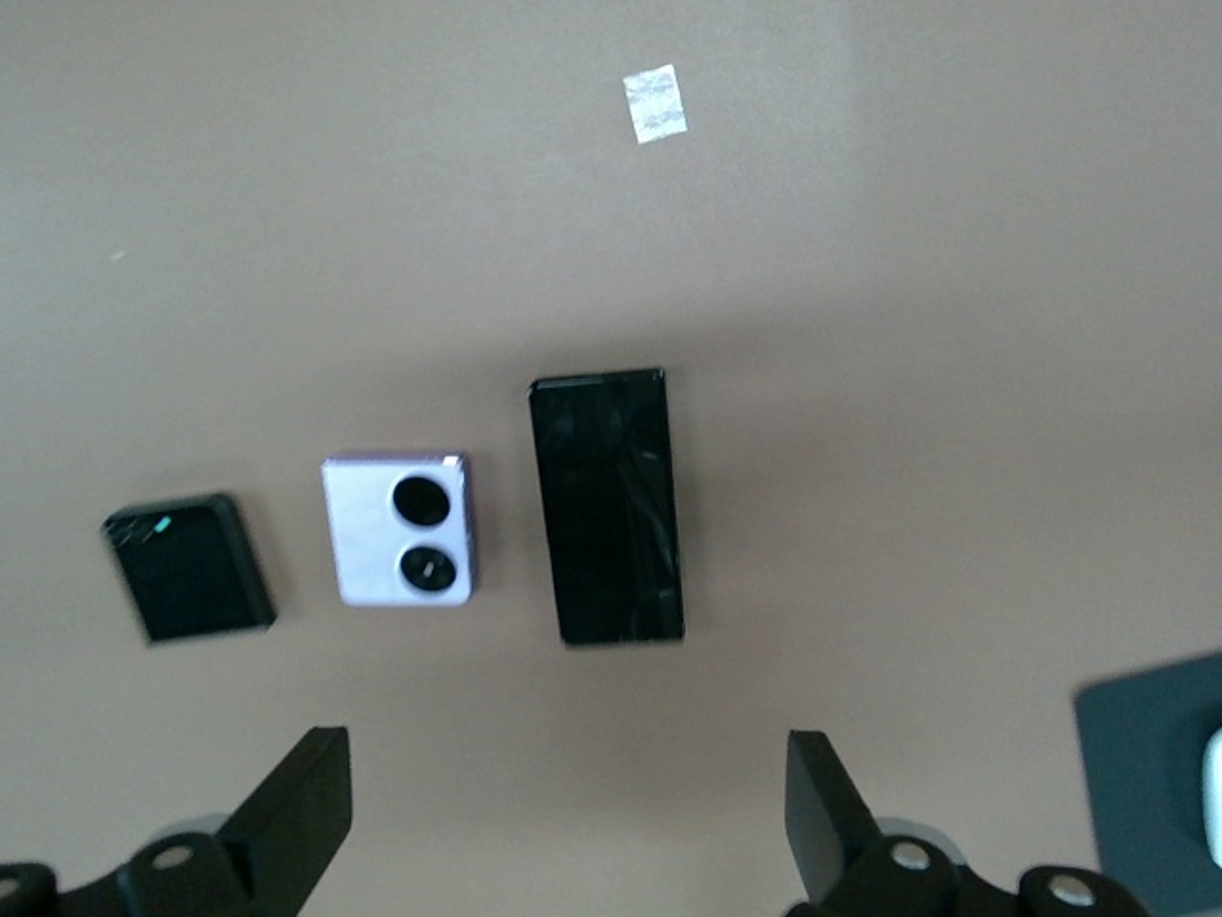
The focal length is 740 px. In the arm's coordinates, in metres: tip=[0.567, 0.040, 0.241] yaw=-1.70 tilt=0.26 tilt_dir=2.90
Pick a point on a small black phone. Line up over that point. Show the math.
Small black phone: pixel (600, 425)
Going straight down, the gripper lands at: (609, 434)
Offset right in the picture ≈ -0.005 m
Offset up in the picture ≈ 0.005 m
Picture right, in the arm's axes = (cos(yaw), sin(yaw)) = (cos(-1.70), sin(-1.70)) = (-0.129, -0.992)
Picture up, in the arm's axes = (-sin(yaw), cos(yaw)) = (0.992, -0.129)
Move = offset right · picture right + offset up · picture up = -0.005 · (-0.129, -0.992) + 0.005 · (0.992, -0.129) = (0.006, 0.004) m
New position = tip + move = (0.567, 0.040) + (0.006, 0.004) = (0.573, 0.044) m
Length of the move = √(0.006² + 0.004²) = 0.007 m
Lined up already (within 0.02 m)? 0.007 < 0.02, so yes
